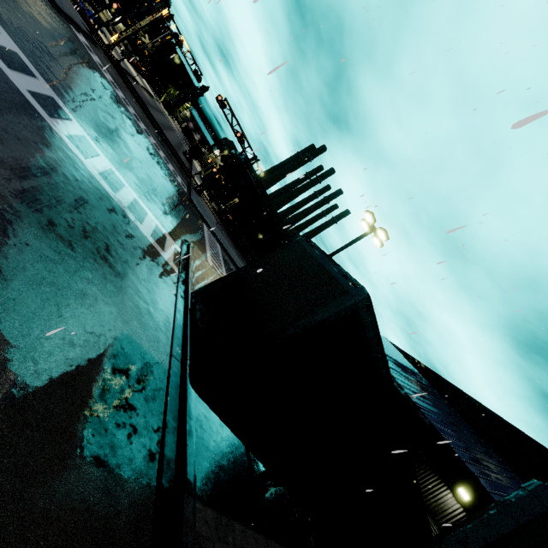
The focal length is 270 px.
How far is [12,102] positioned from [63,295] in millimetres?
6185

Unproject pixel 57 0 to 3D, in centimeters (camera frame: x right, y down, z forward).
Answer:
(-1598, -2022, 2025)

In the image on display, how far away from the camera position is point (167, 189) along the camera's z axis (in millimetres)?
19844

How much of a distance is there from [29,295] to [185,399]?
380 centimetres

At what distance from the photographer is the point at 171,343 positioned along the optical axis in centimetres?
783

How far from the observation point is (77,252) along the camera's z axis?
6270 mm

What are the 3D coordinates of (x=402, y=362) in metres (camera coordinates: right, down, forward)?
(7.99, 5.53, 17.09)

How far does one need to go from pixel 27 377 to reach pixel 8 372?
250 mm

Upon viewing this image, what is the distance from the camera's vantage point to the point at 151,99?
5659 centimetres

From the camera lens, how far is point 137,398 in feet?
17.8

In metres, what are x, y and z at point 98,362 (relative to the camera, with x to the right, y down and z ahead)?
(-3.22, 1.62, 5.02)

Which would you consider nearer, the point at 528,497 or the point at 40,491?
the point at 528,497

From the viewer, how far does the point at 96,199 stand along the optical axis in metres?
8.62

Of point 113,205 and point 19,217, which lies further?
point 113,205

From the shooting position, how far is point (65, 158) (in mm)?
8242

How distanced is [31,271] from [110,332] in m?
1.80

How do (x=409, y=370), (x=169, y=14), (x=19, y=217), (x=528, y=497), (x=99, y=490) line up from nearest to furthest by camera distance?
(x=528, y=497)
(x=99, y=490)
(x=19, y=217)
(x=409, y=370)
(x=169, y=14)

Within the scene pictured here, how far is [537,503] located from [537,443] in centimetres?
1690

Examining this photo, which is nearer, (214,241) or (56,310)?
(56,310)

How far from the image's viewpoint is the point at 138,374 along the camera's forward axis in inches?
230

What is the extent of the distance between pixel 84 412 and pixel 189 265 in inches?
362

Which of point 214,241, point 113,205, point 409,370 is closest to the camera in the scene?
point 113,205

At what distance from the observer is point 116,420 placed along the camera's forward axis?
15.4 feet
